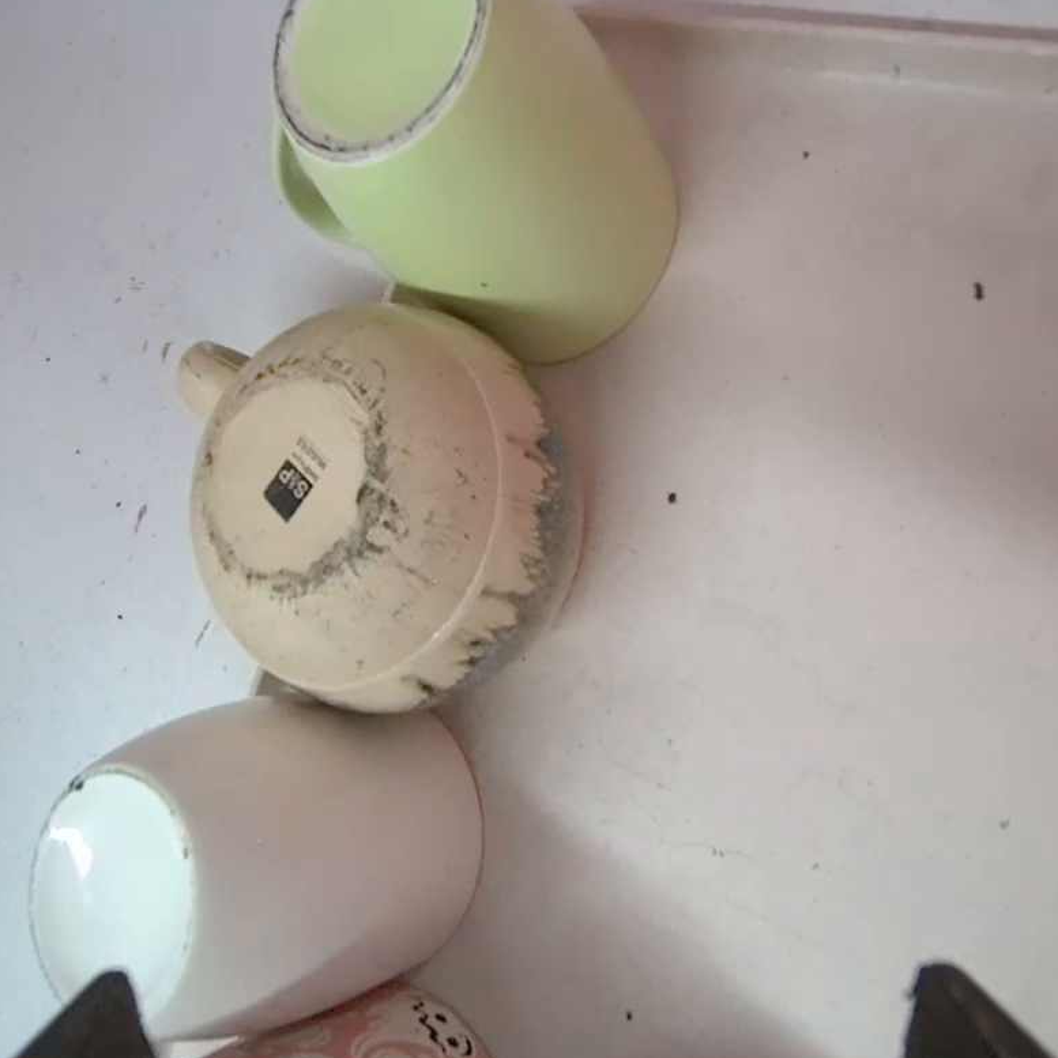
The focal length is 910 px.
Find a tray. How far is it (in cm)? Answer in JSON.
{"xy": [1012, 422], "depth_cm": 22.9}
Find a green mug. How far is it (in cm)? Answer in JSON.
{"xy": [467, 150], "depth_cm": 20.0}
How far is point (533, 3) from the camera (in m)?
0.201
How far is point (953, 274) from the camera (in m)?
0.240
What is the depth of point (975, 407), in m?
0.233
